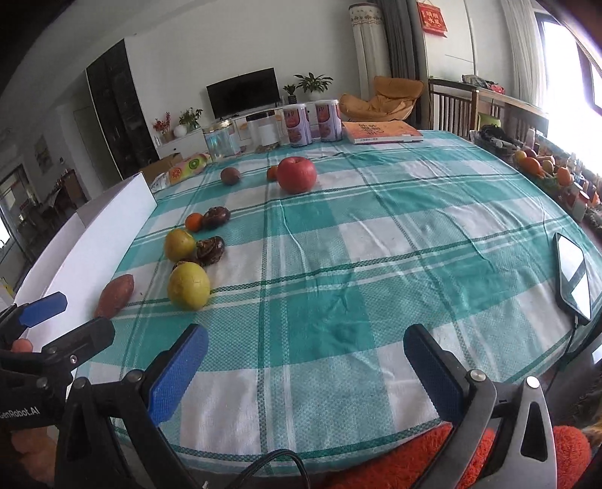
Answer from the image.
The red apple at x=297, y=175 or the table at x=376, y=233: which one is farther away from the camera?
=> I think the red apple.
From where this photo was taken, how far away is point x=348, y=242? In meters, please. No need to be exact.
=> Somewhere near 0.28m.
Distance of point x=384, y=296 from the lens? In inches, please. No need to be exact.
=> Roughly 8in from the viewpoint.
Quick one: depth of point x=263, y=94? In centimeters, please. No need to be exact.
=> That's 230cm.
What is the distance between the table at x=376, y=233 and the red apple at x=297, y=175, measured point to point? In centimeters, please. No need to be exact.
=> 16cm or so.
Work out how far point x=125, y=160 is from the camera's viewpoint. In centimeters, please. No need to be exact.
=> 241cm from the camera.
